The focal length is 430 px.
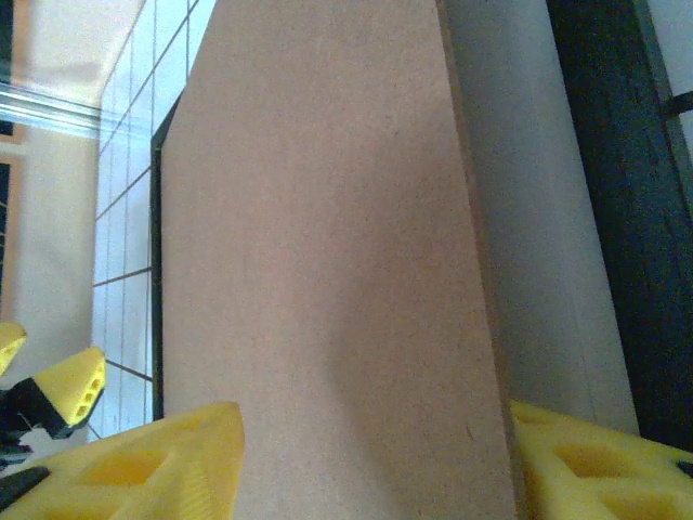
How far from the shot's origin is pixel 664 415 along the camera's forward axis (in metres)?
0.086

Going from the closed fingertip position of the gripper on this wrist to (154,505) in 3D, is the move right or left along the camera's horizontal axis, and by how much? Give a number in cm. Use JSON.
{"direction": "left", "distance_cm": 2.7}

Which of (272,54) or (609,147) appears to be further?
(272,54)

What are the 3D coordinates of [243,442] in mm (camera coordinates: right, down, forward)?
(-23, 40, 96)

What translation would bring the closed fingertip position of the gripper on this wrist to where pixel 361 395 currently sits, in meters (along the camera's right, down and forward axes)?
(0.001, -0.005, 0.004)

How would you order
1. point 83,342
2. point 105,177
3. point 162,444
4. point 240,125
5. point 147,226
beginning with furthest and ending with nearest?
point 83,342 > point 105,177 > point 147,226 > point 240,125 > point 162,444

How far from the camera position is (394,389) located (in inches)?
3.43

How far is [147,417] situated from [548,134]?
15.47 inches

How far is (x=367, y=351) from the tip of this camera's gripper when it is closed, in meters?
0.015

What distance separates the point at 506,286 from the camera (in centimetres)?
11.6

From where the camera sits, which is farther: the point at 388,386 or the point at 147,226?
the point at 147,226

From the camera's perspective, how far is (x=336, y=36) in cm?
11.2

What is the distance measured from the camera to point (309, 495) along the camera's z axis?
0.120 meters

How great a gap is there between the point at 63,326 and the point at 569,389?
0.761m

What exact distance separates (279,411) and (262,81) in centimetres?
11.7

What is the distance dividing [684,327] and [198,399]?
22.2cm

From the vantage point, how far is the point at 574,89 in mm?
103

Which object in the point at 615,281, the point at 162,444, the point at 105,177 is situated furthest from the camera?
the point at 105,177

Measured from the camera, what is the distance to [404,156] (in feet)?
0.286

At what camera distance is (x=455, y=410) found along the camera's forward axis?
0.074 m

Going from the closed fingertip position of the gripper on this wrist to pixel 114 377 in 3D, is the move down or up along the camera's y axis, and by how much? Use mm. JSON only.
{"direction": "down", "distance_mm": 97}

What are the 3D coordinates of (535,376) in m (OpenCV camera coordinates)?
(0.048, 0.028, 0.108)

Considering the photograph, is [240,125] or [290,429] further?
[240,125]

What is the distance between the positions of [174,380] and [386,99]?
0.258m

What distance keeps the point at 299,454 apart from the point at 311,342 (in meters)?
0.034

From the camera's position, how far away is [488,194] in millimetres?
121

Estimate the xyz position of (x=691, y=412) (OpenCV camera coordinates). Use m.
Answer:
(0.067, 0.029, 0.082)
